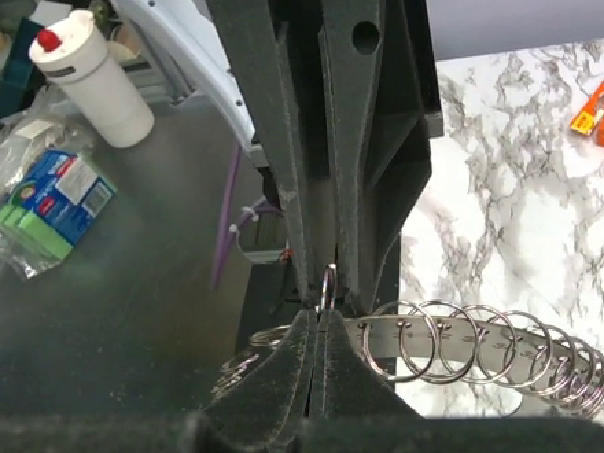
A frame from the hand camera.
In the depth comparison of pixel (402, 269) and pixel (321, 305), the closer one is pixel (321, 305).
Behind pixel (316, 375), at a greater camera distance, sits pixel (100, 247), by 59.7 cm.
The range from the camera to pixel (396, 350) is 15.7 cm.
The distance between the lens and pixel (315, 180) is 16.9 cm.
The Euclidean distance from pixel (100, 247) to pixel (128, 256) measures 4.7 cm.
